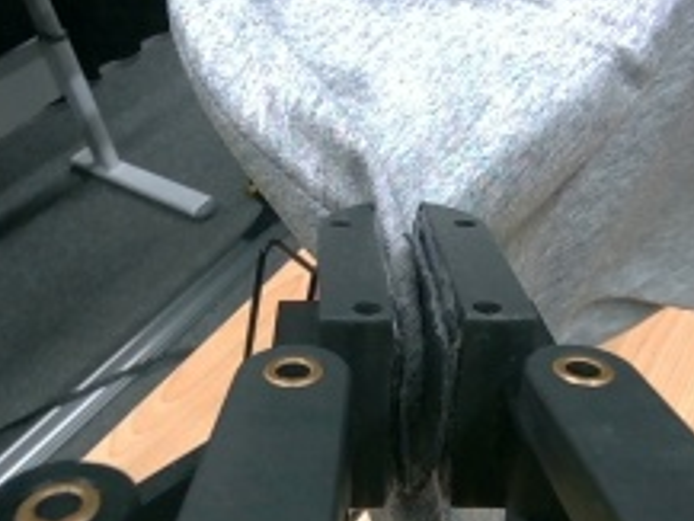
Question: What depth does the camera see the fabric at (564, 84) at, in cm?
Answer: about 14.3 cm

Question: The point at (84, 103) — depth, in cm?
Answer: about 177.0 cm

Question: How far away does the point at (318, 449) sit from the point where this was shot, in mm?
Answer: about 64 mm

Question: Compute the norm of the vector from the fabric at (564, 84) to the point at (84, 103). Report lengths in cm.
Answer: about 181.2 cm

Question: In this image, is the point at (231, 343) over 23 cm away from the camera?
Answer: yes

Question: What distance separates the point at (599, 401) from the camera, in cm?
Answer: about 7.1 cm

